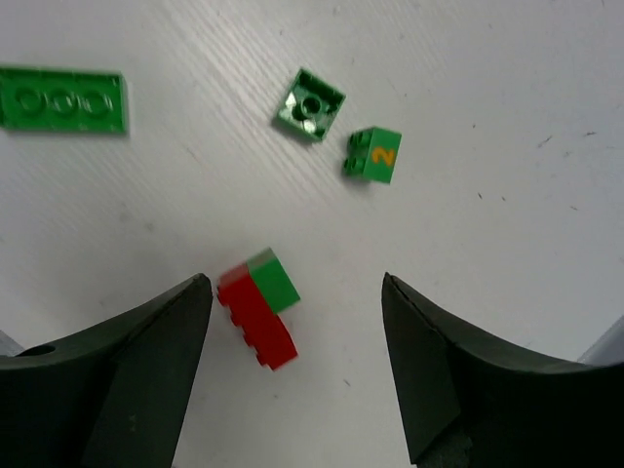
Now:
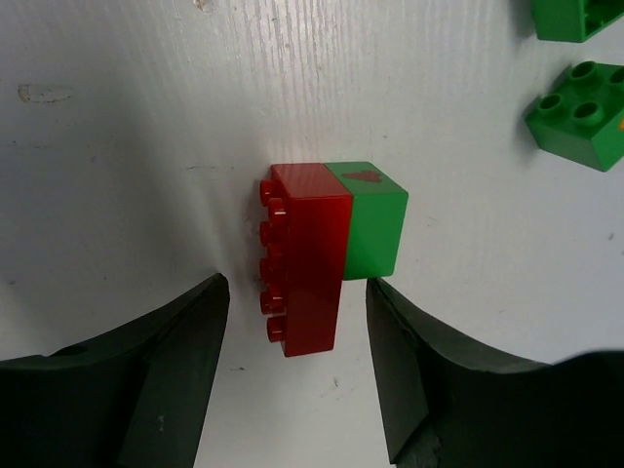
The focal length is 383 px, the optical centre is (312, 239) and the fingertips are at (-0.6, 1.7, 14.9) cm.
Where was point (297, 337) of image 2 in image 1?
[264, 350]
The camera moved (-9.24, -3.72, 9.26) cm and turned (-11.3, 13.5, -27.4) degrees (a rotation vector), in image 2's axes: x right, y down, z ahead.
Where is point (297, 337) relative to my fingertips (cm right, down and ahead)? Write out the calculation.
Match in image 1: (264, 350)
Lens distortion: small
Corrected for the turn = (264, 350) rotated by (11.3, -13.5, 27.4) degrees = (143, 222)
Parallax in x = 143 − 297 = -154 px
Pixels from centre = 143 − 312 = -169 px
Depth = (focal length × move right − pixels from centre × move ahead) / parallax = (383 × (-9.24) − (-169) × 9.26) / (-154) = (-3538.92 − (-1564.94)) / (-154) = -1973.98 / (-154) = 12.8 cm
Right of the camera = (x − centre x) × depth / focal length = (297 − 312) × 12.8 / 383 = -0.5 cm
Down from the camera = (y − centre y) × depth / focal length = (337 − 239) × 12.8 / 383 = 3.3 cm
Offset = (right, down, depth) − fingertips = (-0.5, 3.3, 12.8) − (-0.6, 1.7, 14.9) = (0.1, 1.6, -2.1) cm
Between the fingers? maybe
